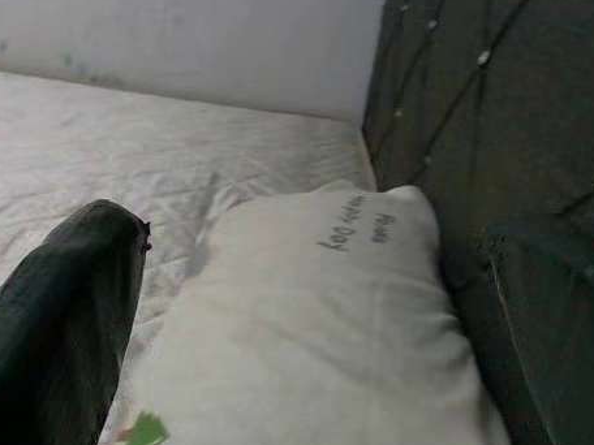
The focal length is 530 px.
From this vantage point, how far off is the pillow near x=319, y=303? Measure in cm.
47.2 cm.

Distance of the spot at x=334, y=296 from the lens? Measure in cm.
48.2 cm.

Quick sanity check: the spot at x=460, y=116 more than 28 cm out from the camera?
Yep.

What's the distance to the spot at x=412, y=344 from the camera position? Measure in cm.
44.9 cm.

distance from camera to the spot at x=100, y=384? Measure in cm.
8.0 cm.

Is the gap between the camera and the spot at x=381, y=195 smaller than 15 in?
Nope.

